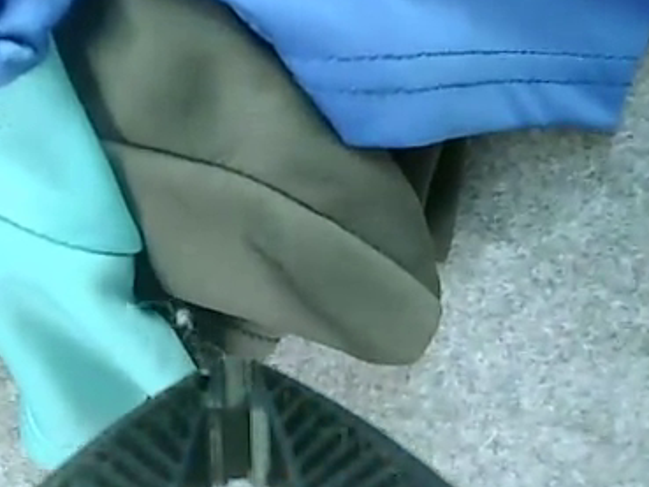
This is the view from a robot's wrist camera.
The z-distance from the camera to the surface at column 449, row 71 is 150 millimeters.
distance from the surface at column 421, row 51 to the olive shirt @ column 261, row 173 is roughly 36 millimeters
The camera's distance to the olive shirt @ column 261, row 173 comes out to 140 millimeters.
Looking at the surface at column 544, row 74 and the surface at column 421, row 51, the camera sits closer to the surface at column 421, row 51.
The surface at column 551, row 92 is at a depth of 175 millimeters.
As the crow flies, the surface at column 428, row 403 to the surface at column 449, row 71 is 99 millimeters.
